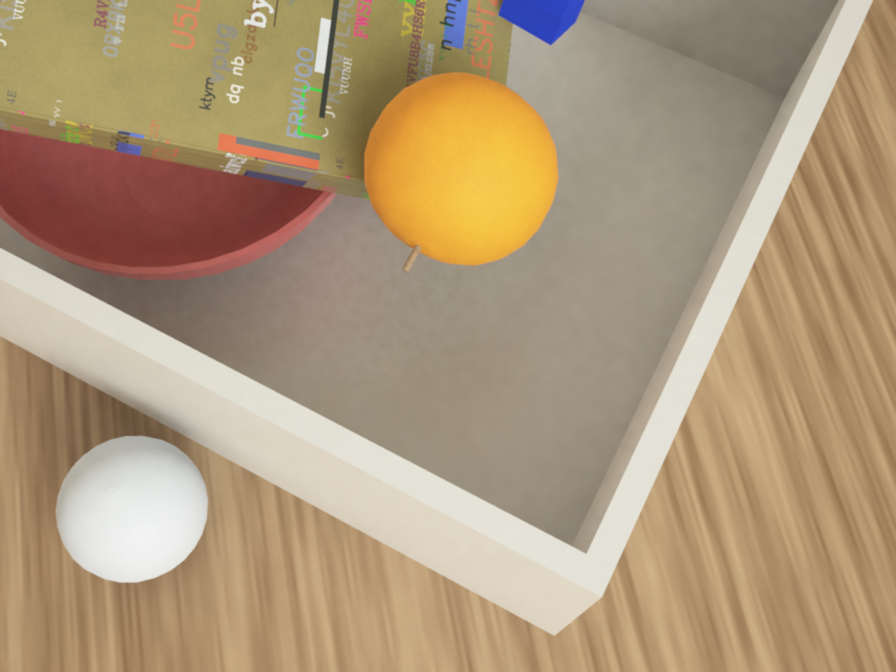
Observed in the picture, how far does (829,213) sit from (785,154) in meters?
0.14

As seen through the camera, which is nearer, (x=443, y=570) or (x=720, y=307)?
(x=720, y=307)

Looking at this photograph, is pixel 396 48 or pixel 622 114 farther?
pixel 622 114

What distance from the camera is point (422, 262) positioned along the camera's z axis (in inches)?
17.75

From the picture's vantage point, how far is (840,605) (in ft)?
1.30

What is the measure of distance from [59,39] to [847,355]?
0.35 metres

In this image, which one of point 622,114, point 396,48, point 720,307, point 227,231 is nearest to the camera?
point 720,307

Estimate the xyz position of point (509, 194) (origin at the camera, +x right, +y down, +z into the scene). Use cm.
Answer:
(2.0, -4.7, 32.0)

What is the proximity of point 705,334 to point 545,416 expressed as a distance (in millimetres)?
124

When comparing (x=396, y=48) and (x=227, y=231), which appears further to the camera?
(x=227, y=231)

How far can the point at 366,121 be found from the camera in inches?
14.68

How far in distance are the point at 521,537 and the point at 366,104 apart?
181 millimetres

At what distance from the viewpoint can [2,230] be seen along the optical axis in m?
0.45

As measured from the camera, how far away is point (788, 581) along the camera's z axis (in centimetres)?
40.0

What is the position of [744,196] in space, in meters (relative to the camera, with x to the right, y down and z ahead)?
(0.123, -0.058, 0.400)

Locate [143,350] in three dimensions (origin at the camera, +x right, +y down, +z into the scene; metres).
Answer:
(-0.097, 0.005, 0.307)

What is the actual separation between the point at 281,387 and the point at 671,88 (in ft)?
0.81

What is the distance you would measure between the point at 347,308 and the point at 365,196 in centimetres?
6.4

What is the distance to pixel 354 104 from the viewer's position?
0.37 meters

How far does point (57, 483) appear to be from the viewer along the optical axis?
0.41 metres

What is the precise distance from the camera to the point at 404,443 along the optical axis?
1.369ft

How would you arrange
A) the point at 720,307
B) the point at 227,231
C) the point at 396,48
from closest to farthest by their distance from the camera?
the point at 720,307 → the point at 396,48 → the point at 227,231

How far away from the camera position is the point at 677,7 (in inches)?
18.60
